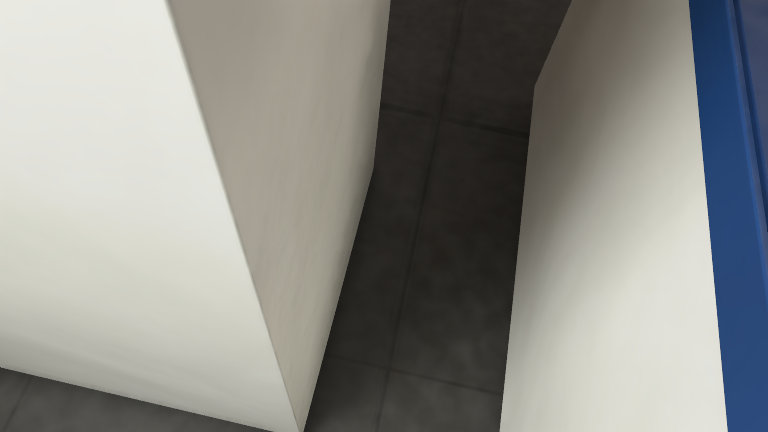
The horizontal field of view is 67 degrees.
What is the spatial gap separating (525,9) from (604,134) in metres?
0.934

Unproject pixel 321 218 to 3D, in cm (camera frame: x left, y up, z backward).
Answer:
(7.1, -0.3, -65.1)

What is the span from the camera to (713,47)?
0.409 metres

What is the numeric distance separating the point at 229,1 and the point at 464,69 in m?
1.243

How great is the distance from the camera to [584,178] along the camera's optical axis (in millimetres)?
791

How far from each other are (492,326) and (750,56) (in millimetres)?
796

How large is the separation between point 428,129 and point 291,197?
2.960ft

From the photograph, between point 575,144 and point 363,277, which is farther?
point 363,277

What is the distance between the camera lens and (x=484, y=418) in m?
1.016

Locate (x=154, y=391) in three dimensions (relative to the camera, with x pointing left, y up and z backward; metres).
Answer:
(0.349, -0.267, -0.878)

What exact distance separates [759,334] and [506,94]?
1.168 meters

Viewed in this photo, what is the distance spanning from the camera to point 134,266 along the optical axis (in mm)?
422

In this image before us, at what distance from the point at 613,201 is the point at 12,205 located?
577 mm

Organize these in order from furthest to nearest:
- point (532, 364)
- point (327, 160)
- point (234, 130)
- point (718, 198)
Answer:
point (532, 364), point (327, 160), point (718, 198), point (234, 130)

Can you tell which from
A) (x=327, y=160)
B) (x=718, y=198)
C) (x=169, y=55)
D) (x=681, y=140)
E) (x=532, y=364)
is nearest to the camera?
(x=169, y=55)

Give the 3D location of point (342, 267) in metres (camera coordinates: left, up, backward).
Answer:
(0.075, -0.093, -1.041)

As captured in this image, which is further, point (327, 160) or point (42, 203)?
point (327, 160)

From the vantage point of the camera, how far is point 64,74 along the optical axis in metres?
0.240

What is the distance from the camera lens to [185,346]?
59.6 cm

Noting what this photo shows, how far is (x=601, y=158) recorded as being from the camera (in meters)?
0.736

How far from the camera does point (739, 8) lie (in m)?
0.396

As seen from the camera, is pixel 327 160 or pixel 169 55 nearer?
pixel 169 55

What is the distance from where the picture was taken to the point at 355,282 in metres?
1.126
